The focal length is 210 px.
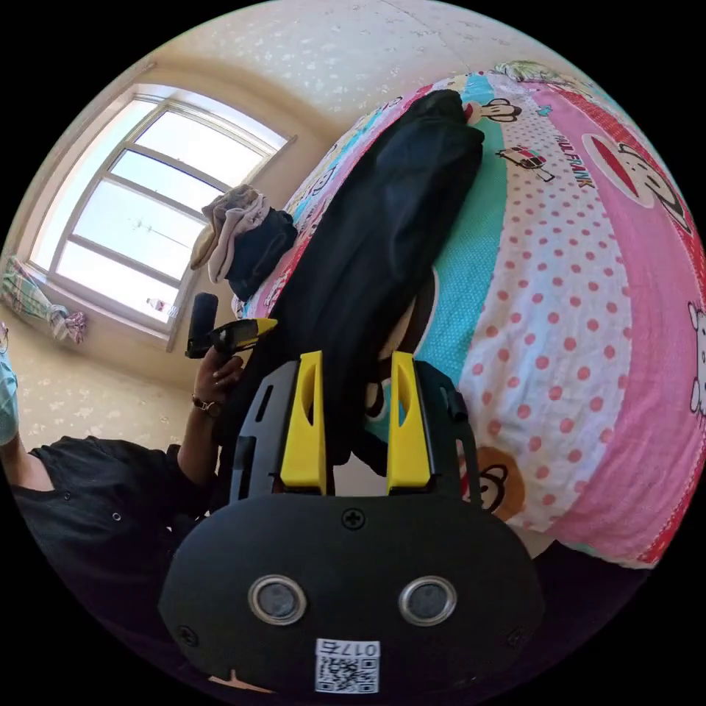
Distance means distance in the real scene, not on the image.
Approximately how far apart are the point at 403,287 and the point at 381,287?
0.065 feet

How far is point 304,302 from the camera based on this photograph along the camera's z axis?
25.4 cm

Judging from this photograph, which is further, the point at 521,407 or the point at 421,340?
the point at 421,340

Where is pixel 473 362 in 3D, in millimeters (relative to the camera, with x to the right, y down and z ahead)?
(72, 0, 109)

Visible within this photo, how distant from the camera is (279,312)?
0.938 feet

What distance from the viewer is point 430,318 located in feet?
0.459

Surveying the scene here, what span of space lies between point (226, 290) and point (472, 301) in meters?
1.319

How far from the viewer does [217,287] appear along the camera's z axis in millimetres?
1031

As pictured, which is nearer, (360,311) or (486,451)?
(486,451)

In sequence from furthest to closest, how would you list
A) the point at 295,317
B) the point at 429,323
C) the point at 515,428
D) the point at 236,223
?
the point at 236,223 → the point at 295,317 → the point at 429,323 → the point at 515,428

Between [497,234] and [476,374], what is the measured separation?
117 millimetres

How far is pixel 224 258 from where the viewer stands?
0.414 metres

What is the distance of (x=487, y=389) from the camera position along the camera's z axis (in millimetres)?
98

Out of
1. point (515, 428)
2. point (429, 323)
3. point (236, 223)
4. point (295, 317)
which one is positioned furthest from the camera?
point (236, 223)

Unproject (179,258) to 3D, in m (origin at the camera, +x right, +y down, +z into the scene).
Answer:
(-1.116, -0.665, 0.954)

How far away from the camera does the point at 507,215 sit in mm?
116

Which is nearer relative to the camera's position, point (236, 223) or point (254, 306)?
point (236, 223)

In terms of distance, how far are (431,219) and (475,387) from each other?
0.151 m

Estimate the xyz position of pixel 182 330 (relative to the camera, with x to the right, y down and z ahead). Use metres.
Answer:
(-1.007, -0.183, 0.975)

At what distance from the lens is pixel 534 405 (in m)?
0.078

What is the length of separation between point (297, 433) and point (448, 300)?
0.128 m

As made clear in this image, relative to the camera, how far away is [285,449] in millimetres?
68
